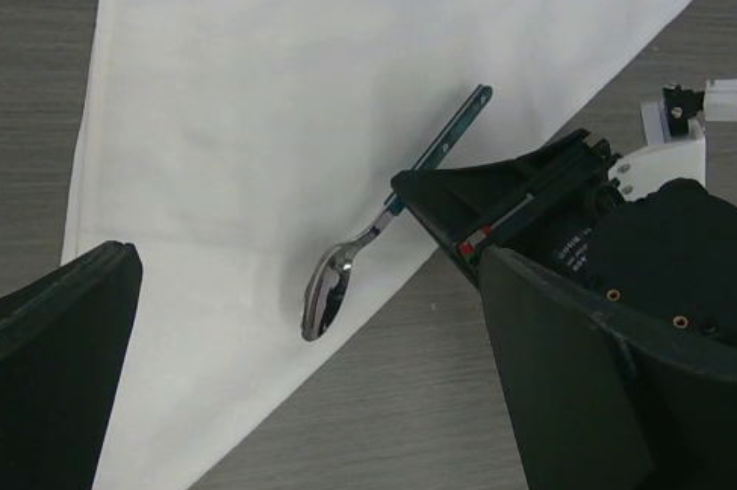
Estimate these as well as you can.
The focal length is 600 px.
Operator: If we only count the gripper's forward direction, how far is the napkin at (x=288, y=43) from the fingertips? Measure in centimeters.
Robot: Approx. 26 cm
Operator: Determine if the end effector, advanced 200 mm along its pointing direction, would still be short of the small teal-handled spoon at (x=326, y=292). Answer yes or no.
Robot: No
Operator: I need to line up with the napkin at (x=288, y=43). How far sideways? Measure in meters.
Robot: 0.02 m left
